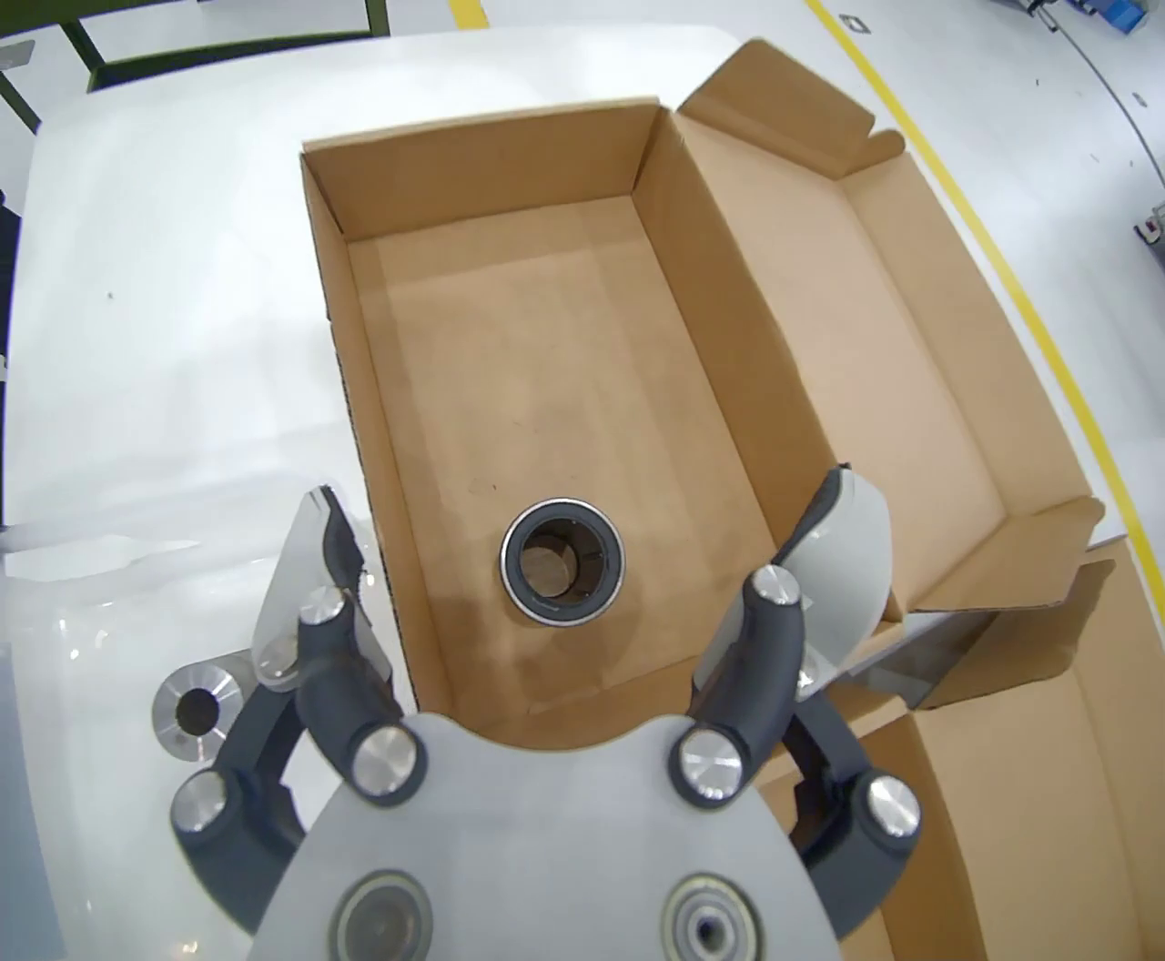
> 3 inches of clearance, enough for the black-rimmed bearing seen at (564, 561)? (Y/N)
Y
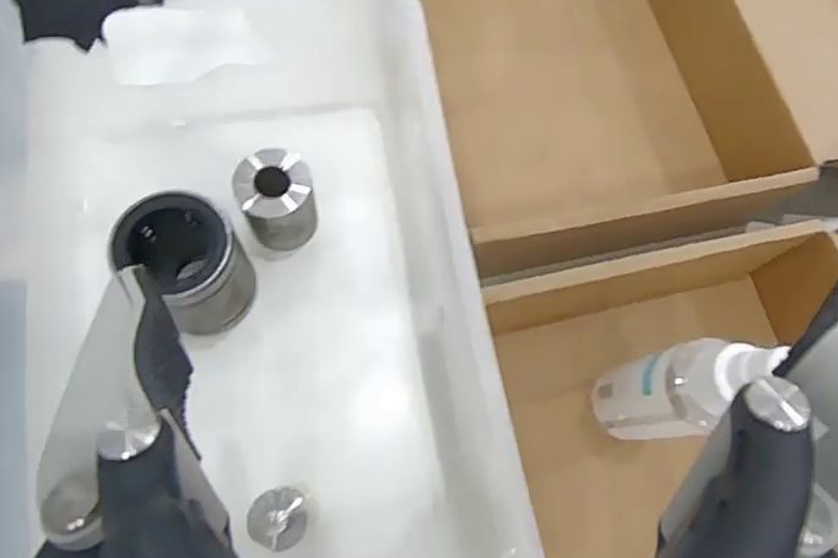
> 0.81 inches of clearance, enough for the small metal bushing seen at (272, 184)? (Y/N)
N
